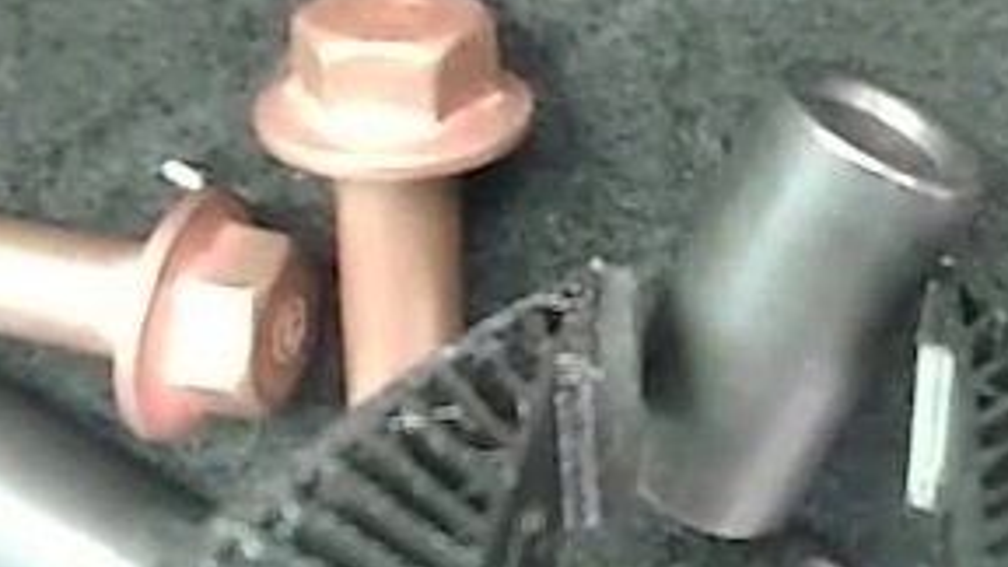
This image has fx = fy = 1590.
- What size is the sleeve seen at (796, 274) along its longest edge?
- 42 mm
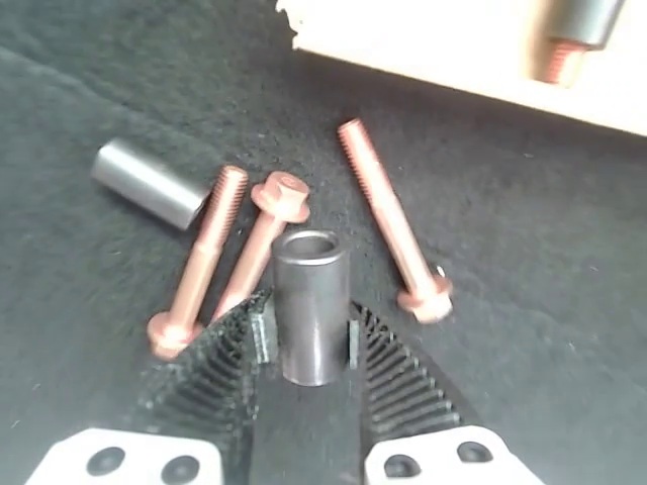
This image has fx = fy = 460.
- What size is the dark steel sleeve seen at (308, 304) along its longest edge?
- 43 mm
